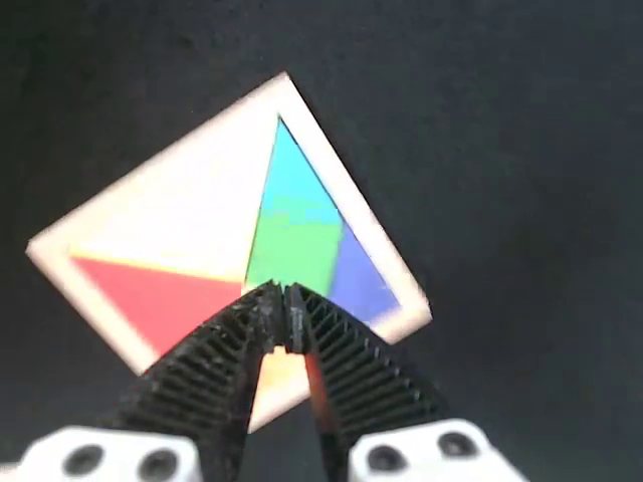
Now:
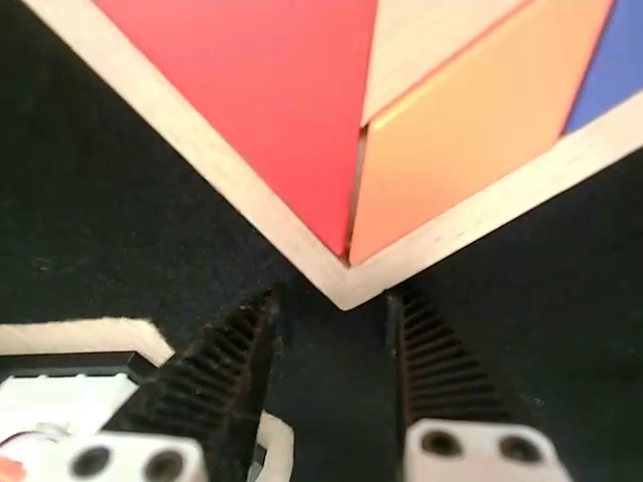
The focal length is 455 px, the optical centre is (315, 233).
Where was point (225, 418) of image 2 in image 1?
on the gripper
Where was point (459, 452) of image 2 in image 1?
on the gripper
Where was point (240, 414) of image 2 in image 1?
on the gripper
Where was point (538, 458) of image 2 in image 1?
on the gripper
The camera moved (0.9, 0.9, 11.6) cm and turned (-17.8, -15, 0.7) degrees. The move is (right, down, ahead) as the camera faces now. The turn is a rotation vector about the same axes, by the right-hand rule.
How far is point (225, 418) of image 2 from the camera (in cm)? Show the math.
Same point in image 1: it moves with the camera, so can't triangulate
Depth by eye ≈ 8.5 cm
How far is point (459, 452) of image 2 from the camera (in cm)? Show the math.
Same point in image 1: it moves with the camera, so can't triangulate
Depth by eye ≈ 7.5 cm
